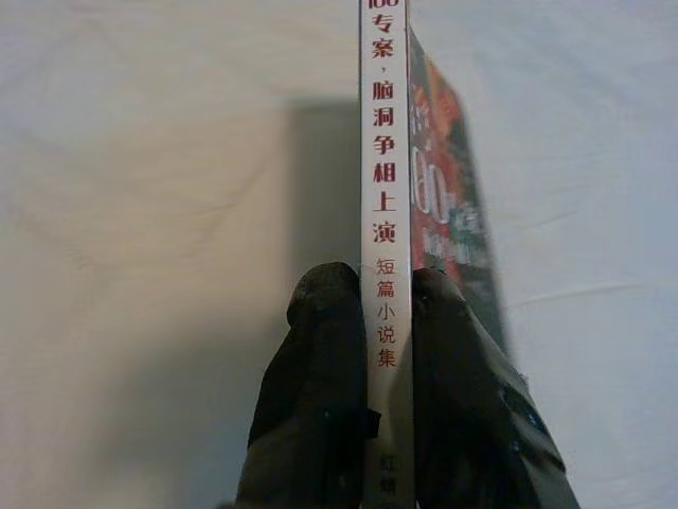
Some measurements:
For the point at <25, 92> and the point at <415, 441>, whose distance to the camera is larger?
point at <25, 92>

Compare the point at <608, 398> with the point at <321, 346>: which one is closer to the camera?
point at <321, 346>

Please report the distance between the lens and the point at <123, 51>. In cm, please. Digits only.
21.3

